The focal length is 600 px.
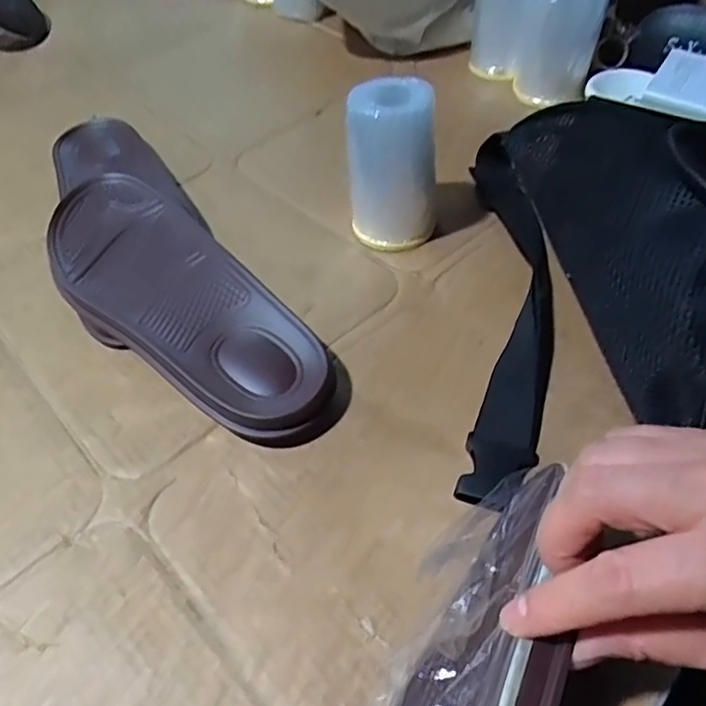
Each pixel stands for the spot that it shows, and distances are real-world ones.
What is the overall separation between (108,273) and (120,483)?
0.151 m

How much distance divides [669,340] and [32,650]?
0.358m

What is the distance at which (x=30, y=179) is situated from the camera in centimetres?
55.2

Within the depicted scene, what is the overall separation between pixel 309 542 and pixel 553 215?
0.277 metres

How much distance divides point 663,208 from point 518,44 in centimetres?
36.2

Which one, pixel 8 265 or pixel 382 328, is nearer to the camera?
pixel 382 328

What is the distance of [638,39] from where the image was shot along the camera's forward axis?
1.812 ft

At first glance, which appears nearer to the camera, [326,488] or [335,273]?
[326,488]

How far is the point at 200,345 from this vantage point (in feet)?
1.203

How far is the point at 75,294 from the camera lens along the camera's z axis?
1.325ft

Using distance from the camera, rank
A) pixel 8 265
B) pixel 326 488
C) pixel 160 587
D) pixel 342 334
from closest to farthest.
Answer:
pixel 160 587
pixel 326 488
pixel 342 334
pixel 8 265

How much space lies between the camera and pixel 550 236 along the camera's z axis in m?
0.427

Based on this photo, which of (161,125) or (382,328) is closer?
(382,328)

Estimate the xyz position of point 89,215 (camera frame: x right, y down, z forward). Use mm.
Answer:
(-199, -103, 451)

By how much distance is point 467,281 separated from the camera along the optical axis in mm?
432

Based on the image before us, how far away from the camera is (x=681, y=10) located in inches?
21.14

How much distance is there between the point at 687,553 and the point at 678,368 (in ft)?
0.543

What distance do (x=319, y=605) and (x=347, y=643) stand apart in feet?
0.075

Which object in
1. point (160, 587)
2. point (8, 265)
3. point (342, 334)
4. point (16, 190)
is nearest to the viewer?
point (160, 587)

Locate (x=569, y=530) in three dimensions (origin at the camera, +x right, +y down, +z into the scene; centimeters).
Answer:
(7.3, 6.0, 20.2)

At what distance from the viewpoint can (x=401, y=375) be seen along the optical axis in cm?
38.8

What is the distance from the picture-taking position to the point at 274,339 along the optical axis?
0.375 m

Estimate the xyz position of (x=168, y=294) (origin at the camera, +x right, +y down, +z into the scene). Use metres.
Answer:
(-0.121, -0.039, 0.392)
